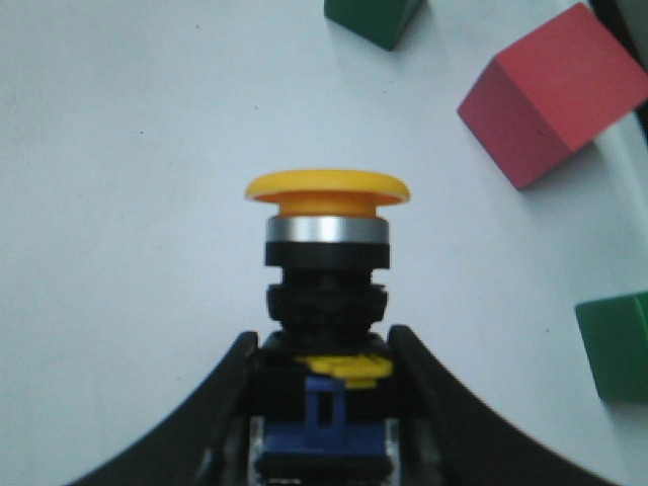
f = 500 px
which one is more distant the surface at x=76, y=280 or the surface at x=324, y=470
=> The surface at x=76, y=280.
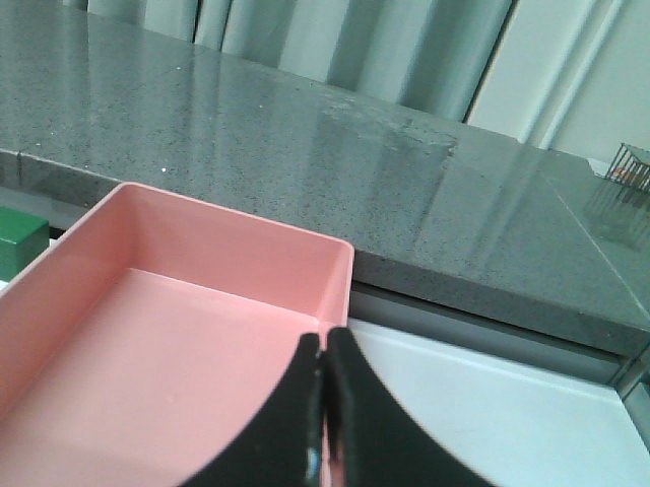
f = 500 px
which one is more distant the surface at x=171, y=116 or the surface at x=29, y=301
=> The surface at x=171, y=116.
